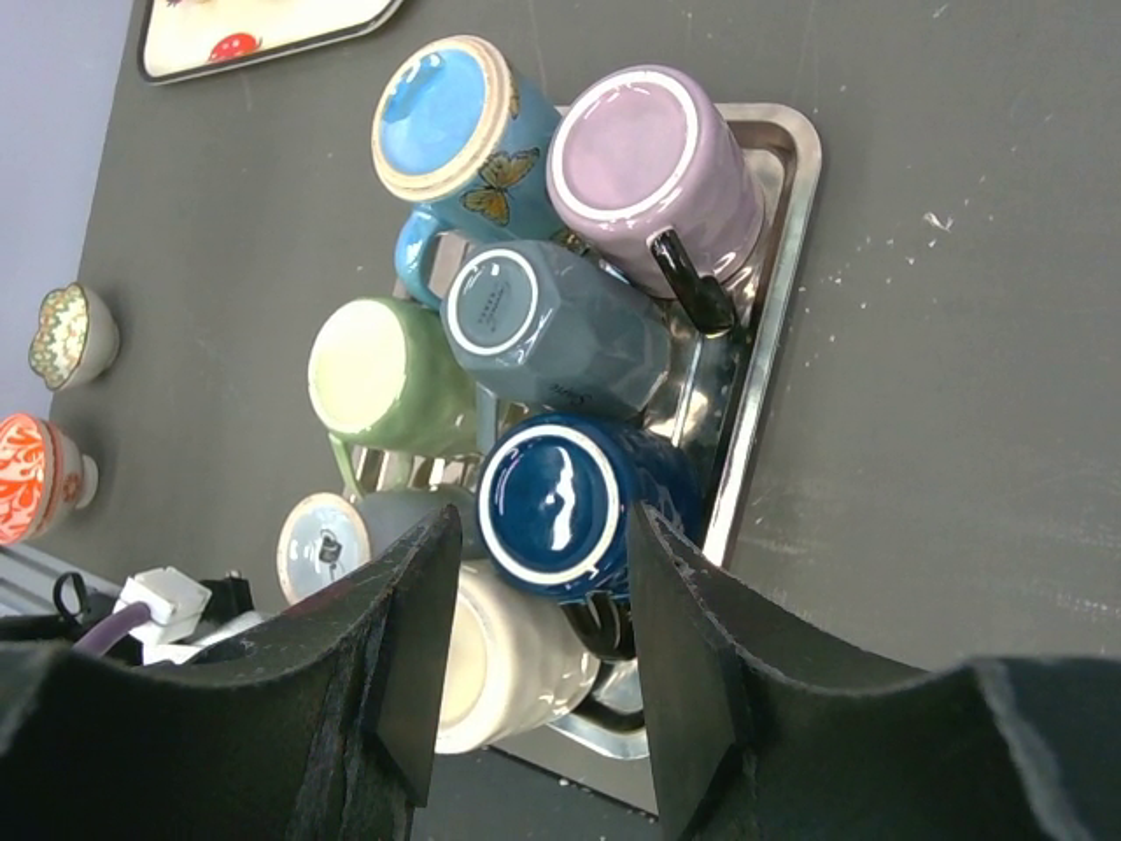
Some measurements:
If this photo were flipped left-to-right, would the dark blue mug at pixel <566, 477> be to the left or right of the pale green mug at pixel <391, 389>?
Left
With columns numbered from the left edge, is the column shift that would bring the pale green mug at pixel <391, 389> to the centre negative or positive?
Positive
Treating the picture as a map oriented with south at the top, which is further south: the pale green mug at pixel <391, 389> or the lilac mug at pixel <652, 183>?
The lilac mug
